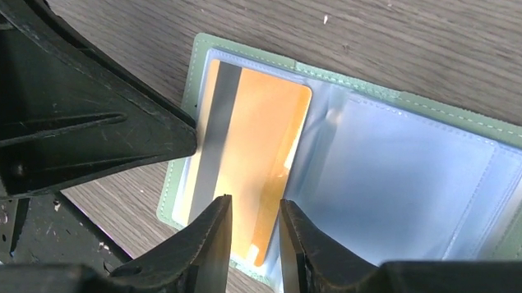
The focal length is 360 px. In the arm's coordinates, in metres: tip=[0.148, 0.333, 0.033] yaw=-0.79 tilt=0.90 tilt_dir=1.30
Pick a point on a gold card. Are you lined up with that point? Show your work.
Gold card: pixel (253, 106)
Spot straight below the gripper: (270, 200)
Offset right in the image ≈ -0.008 m
Offset up in the image ≈ 0.043 m
Image right, in the arm's axes = (cos(yaw), sin(yaw)) = (cos(-0.79), sin(-0.79)) = (0.704, -0.710)
Image up, in the arm's axes = (-sin(yaw), cos(yaw)) = (0.710, 0.704)
Move = offset right × image right + offset up × image up = -0.008 × (0.704, -0.710) + 0.043 × (0.710, 0.704) = (0.025, 0.036) m
New position = tip + move = (0.148, 0.333) + (0.025, 0.036) = (0.173, 0.369) m
Length of the move = √(0.025² + 0.036²) = 0.044 m
Lined up (within 0.02 m)? 0.044 ≥ 0.02, so no
